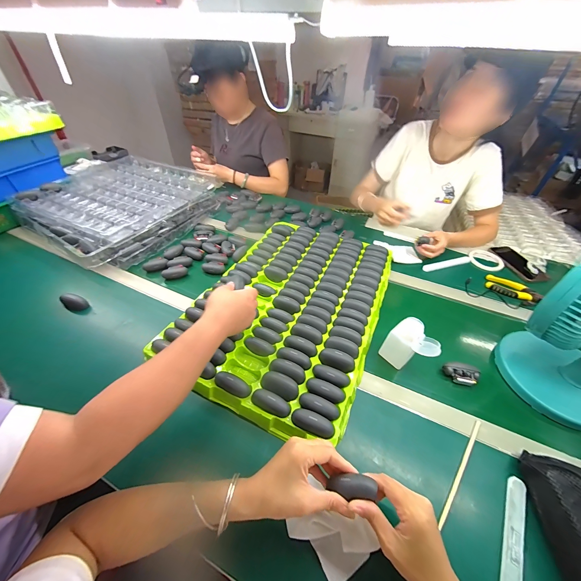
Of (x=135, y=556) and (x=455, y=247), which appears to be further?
(x=455, y=247)

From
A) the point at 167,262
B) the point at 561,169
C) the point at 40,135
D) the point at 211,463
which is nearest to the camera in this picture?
the point at 211,463

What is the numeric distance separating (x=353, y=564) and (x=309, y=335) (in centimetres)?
32.6

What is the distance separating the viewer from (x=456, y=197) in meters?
0.83

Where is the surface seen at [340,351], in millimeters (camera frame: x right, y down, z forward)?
(96, 117, 480)

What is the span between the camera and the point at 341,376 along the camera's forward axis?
0.45 m

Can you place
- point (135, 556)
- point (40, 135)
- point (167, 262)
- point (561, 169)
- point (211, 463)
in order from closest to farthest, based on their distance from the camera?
point (135, 556) → point (211, 463) → point (167, 262) → point (40, 135) → point (561, 169)

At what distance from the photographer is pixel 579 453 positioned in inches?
21.18

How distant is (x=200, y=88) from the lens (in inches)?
34.56

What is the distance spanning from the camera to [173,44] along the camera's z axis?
5.010 feet

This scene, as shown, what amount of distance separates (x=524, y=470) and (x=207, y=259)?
78.1cm

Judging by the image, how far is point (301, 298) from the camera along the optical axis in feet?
1.99

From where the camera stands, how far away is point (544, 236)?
0.90m

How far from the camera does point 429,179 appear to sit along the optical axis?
83.3 centimetres

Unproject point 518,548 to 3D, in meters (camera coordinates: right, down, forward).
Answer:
(0.290, 0.329, 0.320)

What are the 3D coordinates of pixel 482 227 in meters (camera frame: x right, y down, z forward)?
(0.633, -0.209, 0.826)

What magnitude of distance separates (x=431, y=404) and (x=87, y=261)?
854 mm

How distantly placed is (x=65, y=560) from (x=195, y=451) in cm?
24.6

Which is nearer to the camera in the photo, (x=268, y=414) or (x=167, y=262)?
(x=268, y=414)

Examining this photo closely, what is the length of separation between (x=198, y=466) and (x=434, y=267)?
769mm

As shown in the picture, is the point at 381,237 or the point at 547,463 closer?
the point at 547,463

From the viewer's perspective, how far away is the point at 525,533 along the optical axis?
1.079ft

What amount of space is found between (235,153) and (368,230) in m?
0.68
